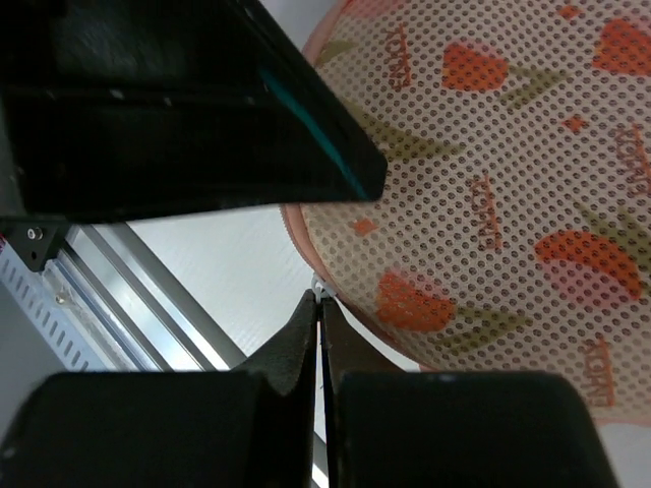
Question: Can you tell how far the surface at column 590, row 48 is from the camera (inches)? Round it. Return JSON.
Answer: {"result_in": 5}

Question: Can you tell how far the surface at column 364, row 81 is from the camera (inches)? Round it. Return JSON.
Answer: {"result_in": 5}

Question: Can you tell how far the surface at column 431, row 235 is from the camera (inches)? Round it. Return JSON.
Answer: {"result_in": 5}

Question: Can you tell how far the surface at column 35, row 285 is from the camera (inches)? Round it. Return JSON.
Answer: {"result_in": 13}

Question: Can you tell how far the surface at column 196, row 207 is from the camera (inches)? Round it. Return JSON.
Answer: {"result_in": 3}

Question: Can you tell how far the surface at column 363, row 48 is from the camera (inches)? Round it. Return JSON.
Answer: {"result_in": 5}

